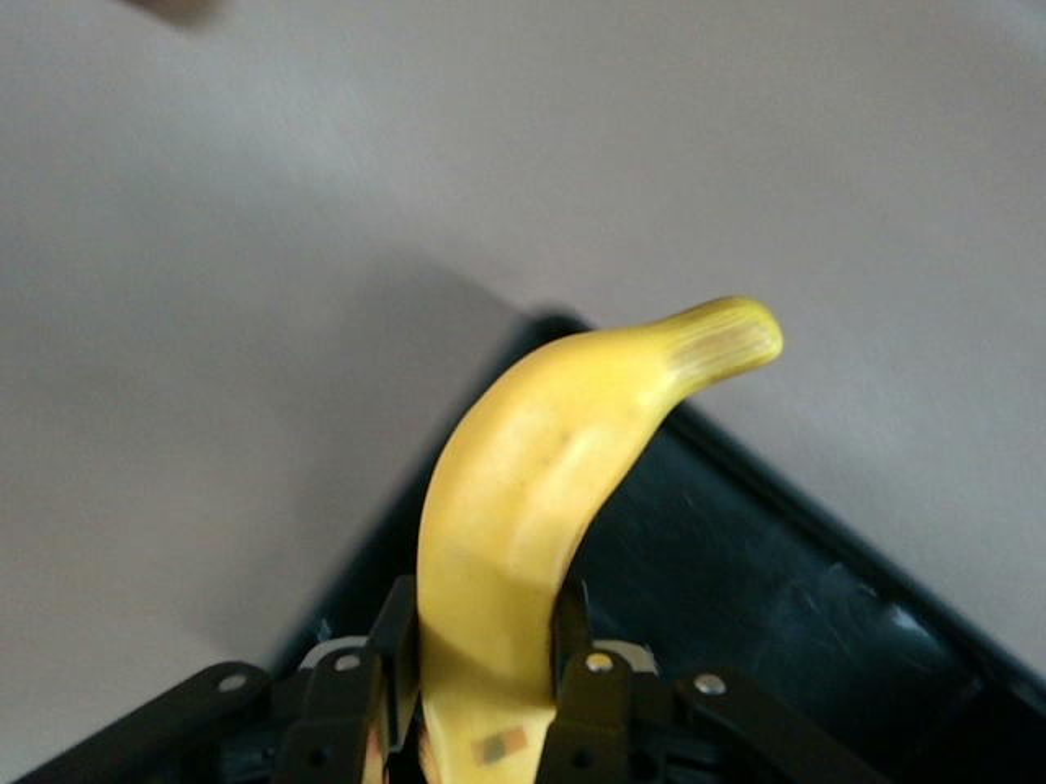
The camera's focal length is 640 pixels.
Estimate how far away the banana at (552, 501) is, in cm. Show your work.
Real size ≈ 10.6 cm
Endpoints: (426, 721), (657, 322)
Apparent size = √((657 − 426)² + (721 − 322)²) = 461 px
Depth = focal length × real size / apparent size = 640 × 10.6 / 461 = 14.7 cm
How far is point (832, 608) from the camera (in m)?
0.332
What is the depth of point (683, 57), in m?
0.300
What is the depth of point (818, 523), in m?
0.325
